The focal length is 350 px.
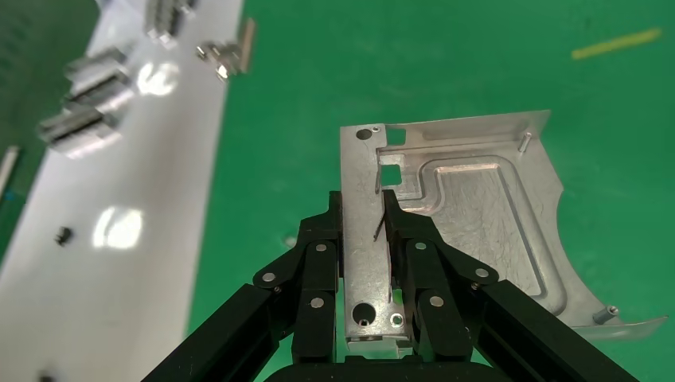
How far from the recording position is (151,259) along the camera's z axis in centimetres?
43.3

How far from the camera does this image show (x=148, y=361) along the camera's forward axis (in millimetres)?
378

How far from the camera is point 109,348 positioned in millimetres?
402

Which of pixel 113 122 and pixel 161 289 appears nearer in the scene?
pixel 161 289

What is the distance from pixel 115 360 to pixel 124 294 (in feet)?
0.246

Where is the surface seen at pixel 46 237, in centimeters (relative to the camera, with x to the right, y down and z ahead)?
(-43.7, 6.3, 51.3)

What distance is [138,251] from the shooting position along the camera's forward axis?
1.458 ft

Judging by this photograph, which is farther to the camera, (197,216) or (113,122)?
(113,122)

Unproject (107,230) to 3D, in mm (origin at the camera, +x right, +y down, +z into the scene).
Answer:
(-320, 49, 477)

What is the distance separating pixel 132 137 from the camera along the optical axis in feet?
1.758

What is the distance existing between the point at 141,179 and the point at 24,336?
0.250m

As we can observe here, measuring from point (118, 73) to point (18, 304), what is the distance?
1.250 feet

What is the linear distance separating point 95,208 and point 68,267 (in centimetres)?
8.6

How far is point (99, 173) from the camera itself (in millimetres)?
528

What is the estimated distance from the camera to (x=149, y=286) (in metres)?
0.418

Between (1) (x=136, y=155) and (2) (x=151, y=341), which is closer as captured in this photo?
(2) (x=151, y=341)

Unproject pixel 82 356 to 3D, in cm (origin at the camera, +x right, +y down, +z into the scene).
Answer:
(-30.6, 19.3, 40.9)

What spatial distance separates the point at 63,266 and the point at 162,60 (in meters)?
0.357

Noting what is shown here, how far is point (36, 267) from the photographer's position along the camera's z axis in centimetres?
49.6

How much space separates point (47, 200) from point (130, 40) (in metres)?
0.323

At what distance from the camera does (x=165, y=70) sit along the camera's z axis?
57.4cm
